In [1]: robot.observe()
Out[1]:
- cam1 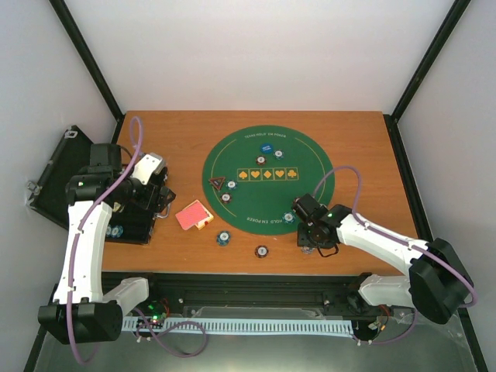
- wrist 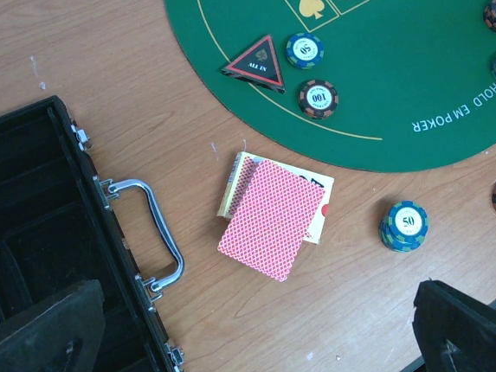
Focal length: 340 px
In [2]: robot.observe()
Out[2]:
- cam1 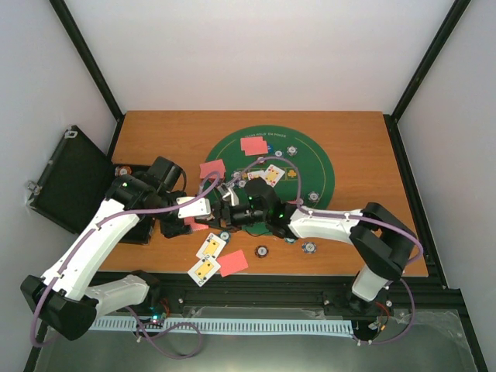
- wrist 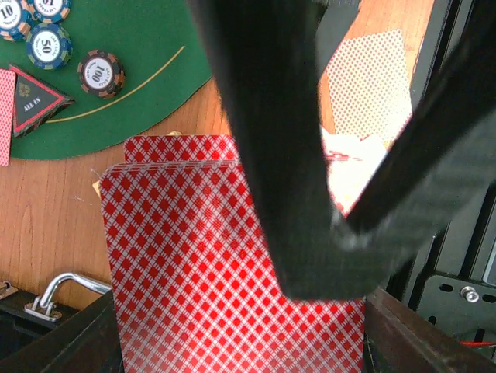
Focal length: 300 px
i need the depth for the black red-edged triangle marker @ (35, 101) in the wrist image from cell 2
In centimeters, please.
about 27.5 cm
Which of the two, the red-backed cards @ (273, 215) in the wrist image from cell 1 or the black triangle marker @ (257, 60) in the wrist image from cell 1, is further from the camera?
the black triangle marker
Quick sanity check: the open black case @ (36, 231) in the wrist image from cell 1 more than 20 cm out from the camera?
yes
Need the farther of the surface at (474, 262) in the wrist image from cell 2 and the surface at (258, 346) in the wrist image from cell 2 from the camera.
the surface at (474, 262) in the wrist image from cell 2
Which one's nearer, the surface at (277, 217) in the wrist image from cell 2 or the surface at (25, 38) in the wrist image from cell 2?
the surface at (277, 217) in the wrist image from cell 2
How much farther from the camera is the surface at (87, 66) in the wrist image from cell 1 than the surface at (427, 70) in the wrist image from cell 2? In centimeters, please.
9.2 cm
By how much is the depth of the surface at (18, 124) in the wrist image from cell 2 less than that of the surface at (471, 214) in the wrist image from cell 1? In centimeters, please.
6.4 cm
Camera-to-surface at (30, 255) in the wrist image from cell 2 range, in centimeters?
about 30.7 cm
